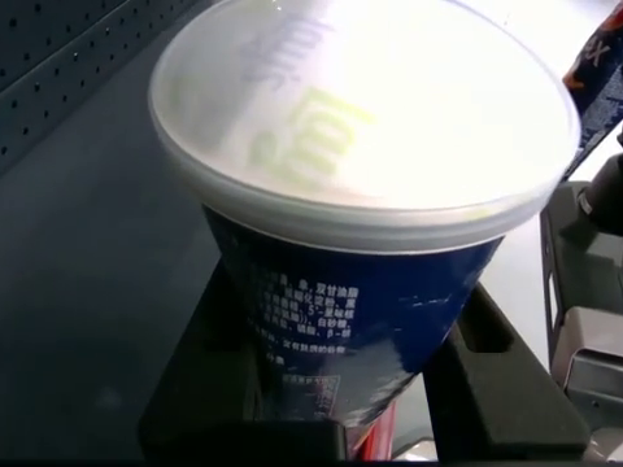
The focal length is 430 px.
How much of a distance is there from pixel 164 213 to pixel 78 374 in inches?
4.84

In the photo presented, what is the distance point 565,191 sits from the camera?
21.57 inches

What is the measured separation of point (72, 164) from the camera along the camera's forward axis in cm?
33.0

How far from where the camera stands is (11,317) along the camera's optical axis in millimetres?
244

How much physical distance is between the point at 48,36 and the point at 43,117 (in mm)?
63

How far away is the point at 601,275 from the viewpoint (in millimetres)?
476

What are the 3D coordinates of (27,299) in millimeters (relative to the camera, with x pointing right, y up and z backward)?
(-171, -40, -253)

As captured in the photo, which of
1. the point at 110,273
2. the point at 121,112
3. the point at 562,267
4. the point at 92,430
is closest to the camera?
the point at 92,430

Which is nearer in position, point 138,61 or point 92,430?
point 92,430

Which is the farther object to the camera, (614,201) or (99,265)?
(614,201)

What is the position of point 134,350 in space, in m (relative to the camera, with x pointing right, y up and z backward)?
(-0.102, -0.068, -0.242)

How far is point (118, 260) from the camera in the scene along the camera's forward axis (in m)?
0.279

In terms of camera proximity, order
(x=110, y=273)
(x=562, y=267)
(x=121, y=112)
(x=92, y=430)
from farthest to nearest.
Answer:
(x=562, y=267) > (x=121, y=112) > (x=110, y=273) > (x=92, y=430)

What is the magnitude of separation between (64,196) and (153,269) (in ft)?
0.317

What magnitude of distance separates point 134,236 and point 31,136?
133mm

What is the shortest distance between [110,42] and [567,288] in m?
0.533

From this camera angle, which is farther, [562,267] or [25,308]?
[562,267]

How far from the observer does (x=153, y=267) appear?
0.279 meters

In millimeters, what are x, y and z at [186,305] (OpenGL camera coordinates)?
(-78, -45, -264)

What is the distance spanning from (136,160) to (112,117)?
0.063 metres

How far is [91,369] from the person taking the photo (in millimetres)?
232

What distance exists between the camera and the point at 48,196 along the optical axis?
1.003 ft

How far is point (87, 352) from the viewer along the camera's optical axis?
0.238 meters
